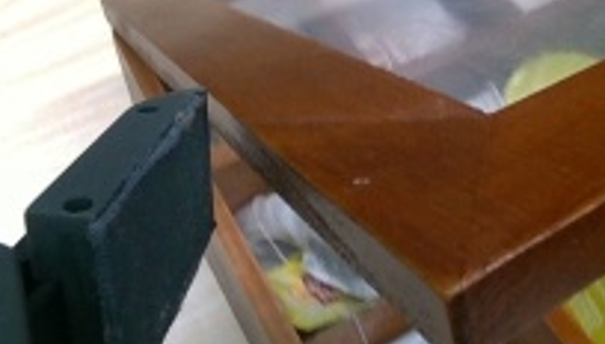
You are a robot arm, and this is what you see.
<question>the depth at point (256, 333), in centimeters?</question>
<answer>The camera is 18.8 centimeters from point (256, 333).</answer>
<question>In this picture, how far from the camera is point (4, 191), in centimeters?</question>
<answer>Close to 24.5 centimeters.</answer>
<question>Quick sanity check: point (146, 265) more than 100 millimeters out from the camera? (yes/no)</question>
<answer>No</answer>
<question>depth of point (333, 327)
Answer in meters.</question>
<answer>Close to 0.164 meters.</answer>
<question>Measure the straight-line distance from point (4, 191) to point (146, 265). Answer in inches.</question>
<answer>Just about 7.3 inches.</answer>
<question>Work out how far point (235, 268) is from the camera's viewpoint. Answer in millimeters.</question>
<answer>I'd estimate 173 millimeters.</answer>
